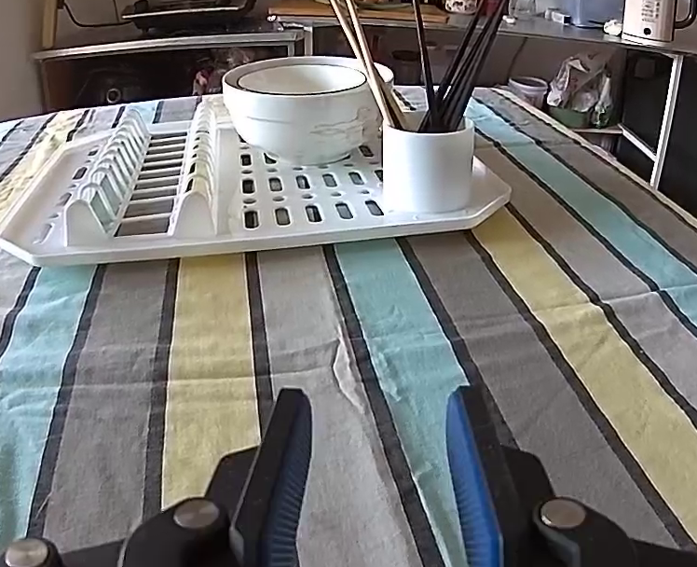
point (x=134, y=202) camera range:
43.2 cm
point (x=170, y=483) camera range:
22.0 cm
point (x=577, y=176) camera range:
50.8 cm
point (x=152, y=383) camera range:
26.9 cm
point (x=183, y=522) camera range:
7.6 cm
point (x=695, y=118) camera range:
161.6 cm
